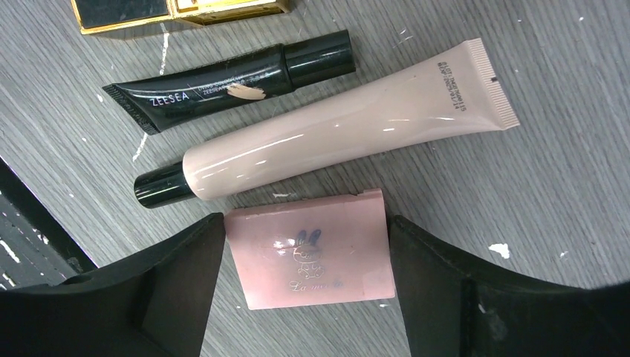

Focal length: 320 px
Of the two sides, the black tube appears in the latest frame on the left.
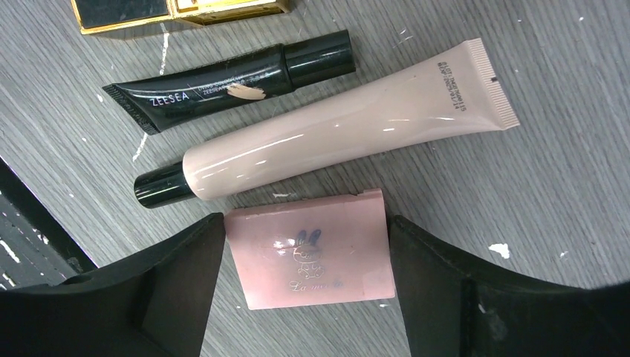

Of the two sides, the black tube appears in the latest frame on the left.
